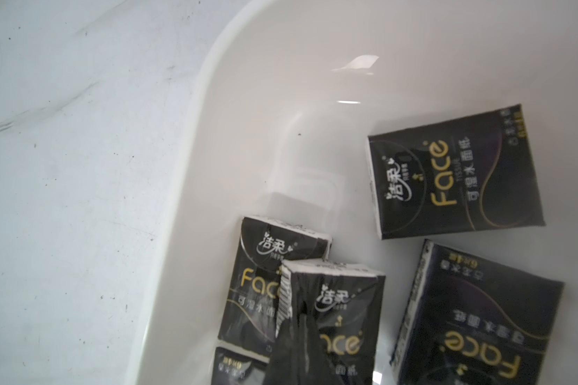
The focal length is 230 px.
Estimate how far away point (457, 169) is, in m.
0.10
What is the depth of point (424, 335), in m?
0.10
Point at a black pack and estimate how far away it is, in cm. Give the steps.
Position in the image: (452, 173)
Opposite edges: (442, 122), (461, 231)
Size in the image = sqrt((461 - 442)**2 + (231 - 122)**2) = 111 px
Real size ~ 4.4 cm
Distance = focal length * real size / size in the image = 230 * 4.4 / 111 = 9.1 cm
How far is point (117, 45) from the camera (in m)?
0.18
